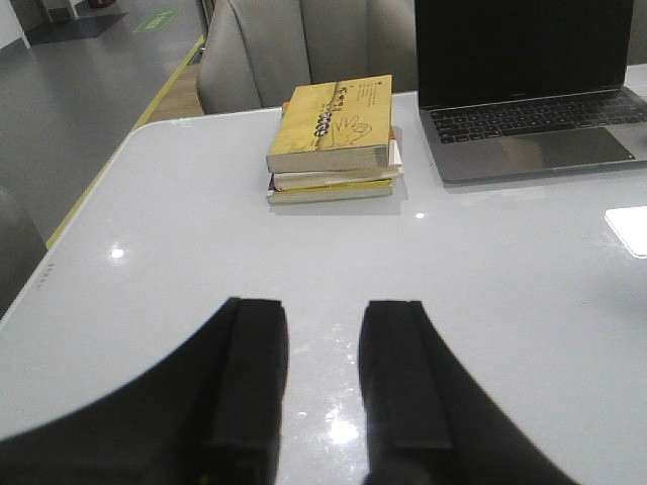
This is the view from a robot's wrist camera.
Along the viewing direction, how far away is the spot at pixel <279, 343>? A rough figure will do. Don't use digits. -> Four inches
Length of the straight line joining the spot at pixel <605, 273> and the spot at pixel <356, 76>? A rough figure will do. Don't use digits. -> Twenty-nine inches
Given the spot at pixel <279, 54> and the spot at pixel <571, 101>, return the one closer to the camera. -> The spot at pixel <571, 101>
The spot at pixel <356, 76> is further than the spot at pixel <593, 422> by how much? A rough figure will do. Don't use digits. -> Twenty-nine inches
Compared with the spot at pixel <605, 273>, is the spot at pixel <417, 382> closer to the camera? Write 1 for yes and 0 for no. -> 1
